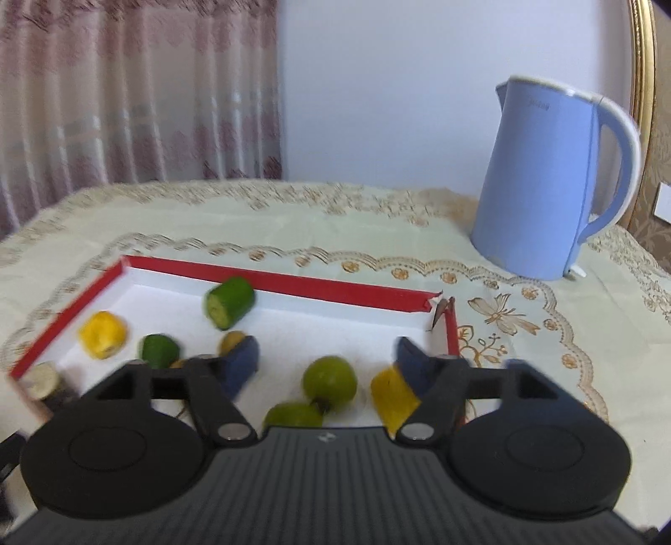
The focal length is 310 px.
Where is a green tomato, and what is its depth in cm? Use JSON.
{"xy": [329, 379], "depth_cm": 17.6}
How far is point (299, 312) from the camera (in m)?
0.26
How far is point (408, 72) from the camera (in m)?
0.89
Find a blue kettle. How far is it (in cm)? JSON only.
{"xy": [532, 226], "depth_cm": 29.8}
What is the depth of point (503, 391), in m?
0.07
